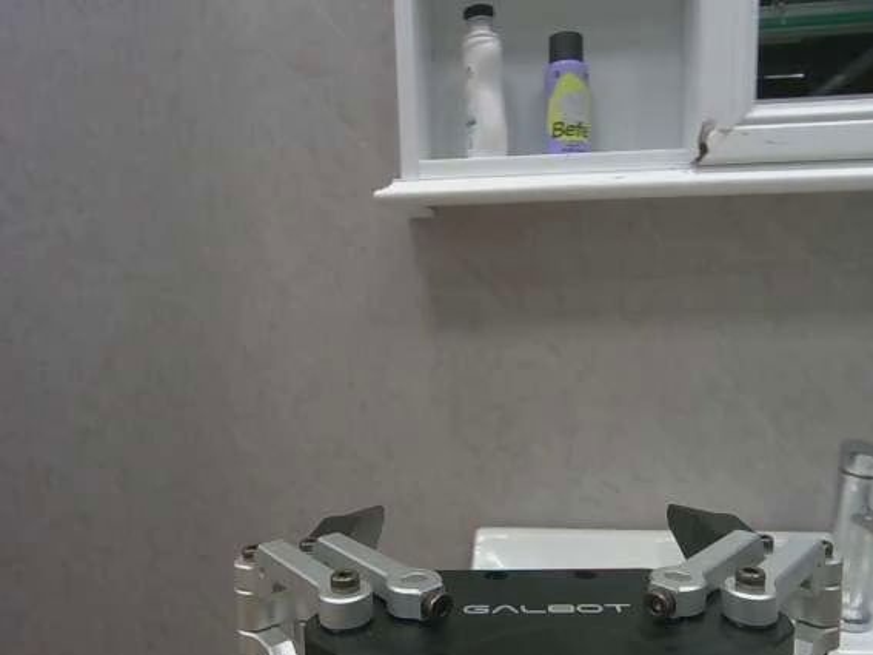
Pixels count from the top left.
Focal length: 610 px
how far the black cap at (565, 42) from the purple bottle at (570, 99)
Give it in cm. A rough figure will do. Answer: About 6 cm, straight-line.
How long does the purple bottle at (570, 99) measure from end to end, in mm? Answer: I'd say 120 mm.
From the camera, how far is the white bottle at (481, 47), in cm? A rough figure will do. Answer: Depth: 58 cm.
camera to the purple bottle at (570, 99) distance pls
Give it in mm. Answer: That's 568 mm.
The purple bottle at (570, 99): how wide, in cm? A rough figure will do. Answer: About 4 cm, judging by the image.
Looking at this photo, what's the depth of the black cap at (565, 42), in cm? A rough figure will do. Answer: Roughly 58 cm.
